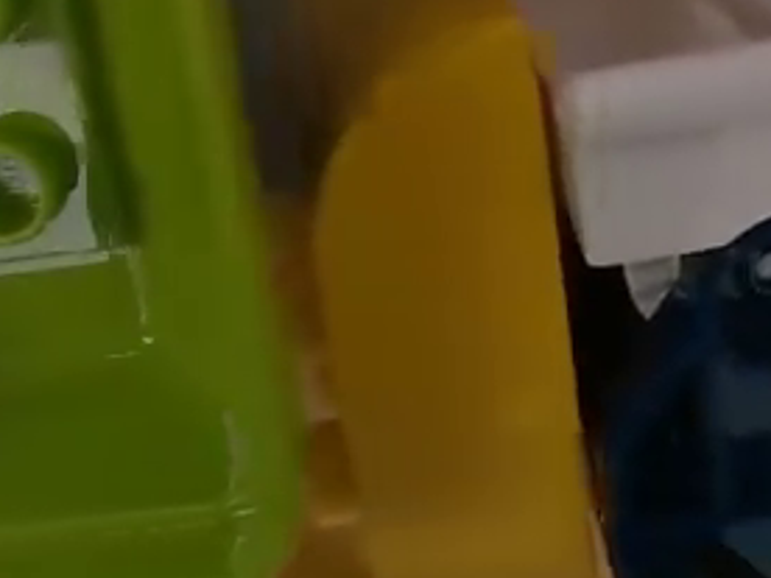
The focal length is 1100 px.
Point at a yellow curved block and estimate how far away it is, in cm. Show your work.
Position in the image: (437, 221)
Endpoints: (327, 361), (565, 331)
Size in pixels = √((565 - 327)² + (361 - 331)²) = 240 px
Real size ≈ 2.0 cm
Depth = focal length · real size / size in pixels = 1100 · 2.0 / 240 = 9.2 cm
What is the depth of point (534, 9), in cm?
8.7
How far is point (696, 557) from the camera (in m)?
0.087
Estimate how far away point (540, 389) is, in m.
0.089
